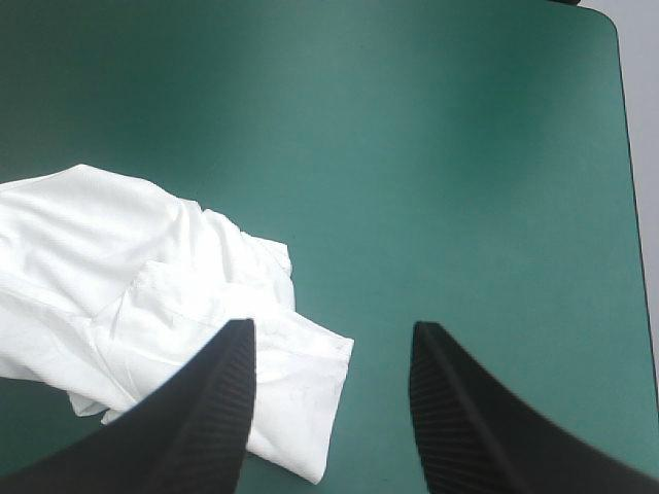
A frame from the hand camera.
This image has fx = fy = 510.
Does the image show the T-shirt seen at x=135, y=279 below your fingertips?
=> no
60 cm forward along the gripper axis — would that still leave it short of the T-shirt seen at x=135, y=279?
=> no
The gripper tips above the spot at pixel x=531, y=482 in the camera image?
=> yes
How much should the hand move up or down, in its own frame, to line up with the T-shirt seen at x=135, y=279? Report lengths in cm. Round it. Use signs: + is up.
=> -12
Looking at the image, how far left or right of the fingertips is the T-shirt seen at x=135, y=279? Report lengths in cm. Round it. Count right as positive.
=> -16
